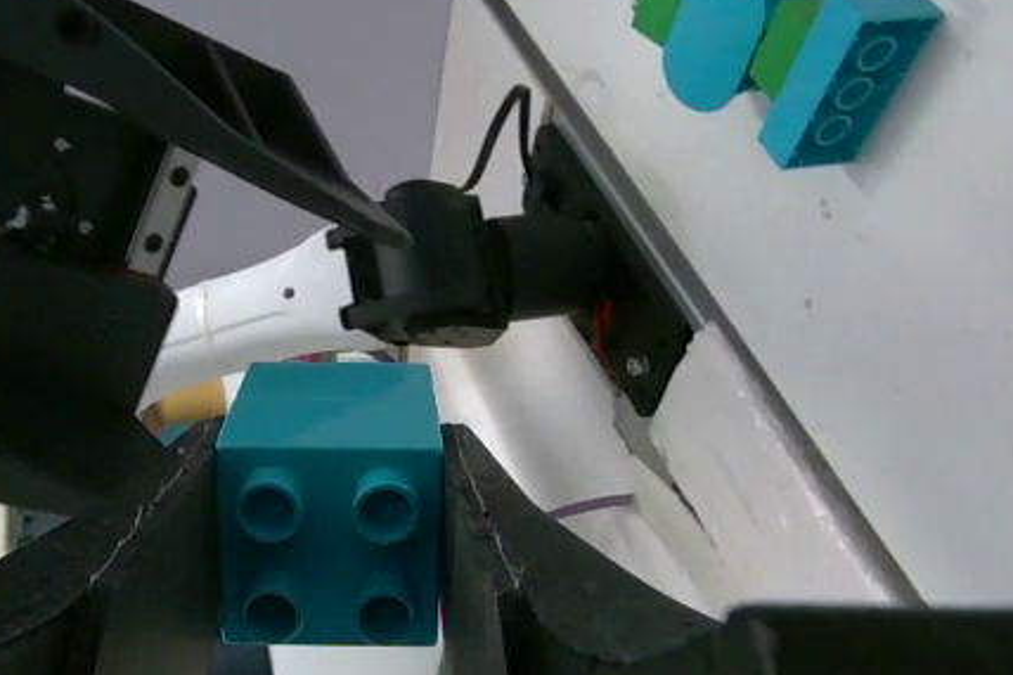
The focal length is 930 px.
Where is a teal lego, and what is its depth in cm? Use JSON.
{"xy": [332, 448], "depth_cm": 13.2}
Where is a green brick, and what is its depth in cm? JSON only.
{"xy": [789, 27], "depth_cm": 32.6}
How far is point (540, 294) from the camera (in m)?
0.525
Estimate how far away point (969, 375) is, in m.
0.306
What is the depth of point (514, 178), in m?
0.671
